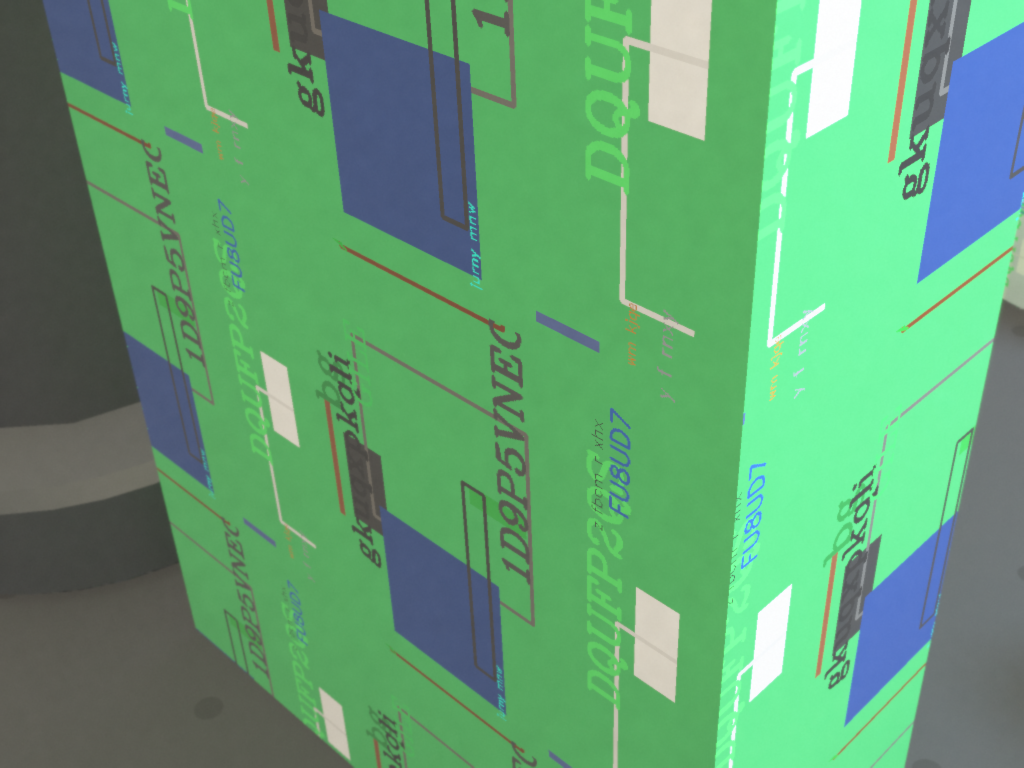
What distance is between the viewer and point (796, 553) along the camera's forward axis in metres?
0.18

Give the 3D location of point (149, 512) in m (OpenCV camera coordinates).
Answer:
(-0.092, 0.032, 0.337)

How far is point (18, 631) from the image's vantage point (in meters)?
0.34

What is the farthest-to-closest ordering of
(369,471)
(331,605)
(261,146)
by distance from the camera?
1. (331,605)
2. (369,471)
3. (261,146)

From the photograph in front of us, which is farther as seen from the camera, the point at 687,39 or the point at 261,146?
the point at 261,146

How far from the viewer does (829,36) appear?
137mm

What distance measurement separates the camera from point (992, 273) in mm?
195

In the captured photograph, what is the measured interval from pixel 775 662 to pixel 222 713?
163mm

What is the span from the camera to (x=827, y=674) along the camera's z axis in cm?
21.2

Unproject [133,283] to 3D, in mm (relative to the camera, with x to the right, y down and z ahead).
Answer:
(-76, -20, 267)

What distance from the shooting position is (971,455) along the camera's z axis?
38.0cm

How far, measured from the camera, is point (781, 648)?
0.19m

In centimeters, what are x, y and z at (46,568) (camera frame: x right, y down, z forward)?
(-11.8, 4.7, 33.7)

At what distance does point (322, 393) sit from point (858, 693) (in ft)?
0.34

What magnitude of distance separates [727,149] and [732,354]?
2.5 centimetres

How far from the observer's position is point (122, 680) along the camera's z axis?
12.66 inches

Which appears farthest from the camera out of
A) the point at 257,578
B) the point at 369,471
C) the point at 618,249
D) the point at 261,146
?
the point at 257,578

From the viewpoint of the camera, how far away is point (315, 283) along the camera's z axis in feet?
0.70

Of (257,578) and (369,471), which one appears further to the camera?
(257,578)

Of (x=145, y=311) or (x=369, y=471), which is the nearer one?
(x=369, y=471)

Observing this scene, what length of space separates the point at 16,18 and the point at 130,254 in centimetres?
7.0

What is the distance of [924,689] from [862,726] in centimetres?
8.3

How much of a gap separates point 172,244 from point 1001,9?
150mm
